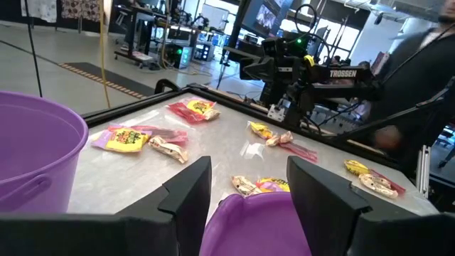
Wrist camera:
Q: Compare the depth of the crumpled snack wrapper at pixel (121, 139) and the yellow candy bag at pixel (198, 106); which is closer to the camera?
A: crumpled snack wrapper
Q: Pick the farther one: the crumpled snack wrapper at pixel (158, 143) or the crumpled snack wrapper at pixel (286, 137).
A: crumpled snack wrapper at pixel (286, 137)
